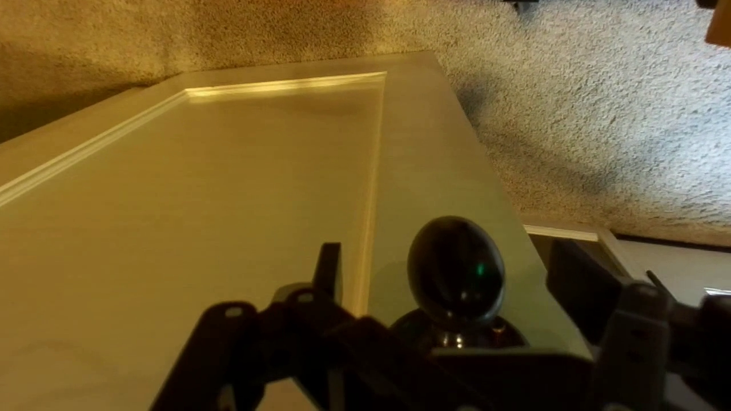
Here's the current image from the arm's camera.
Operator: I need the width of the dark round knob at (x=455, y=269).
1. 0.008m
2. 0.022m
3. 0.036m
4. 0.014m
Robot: 3. 0.036m
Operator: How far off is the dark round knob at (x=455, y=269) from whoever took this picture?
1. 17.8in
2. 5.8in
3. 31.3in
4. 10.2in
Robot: 2. 5.8in
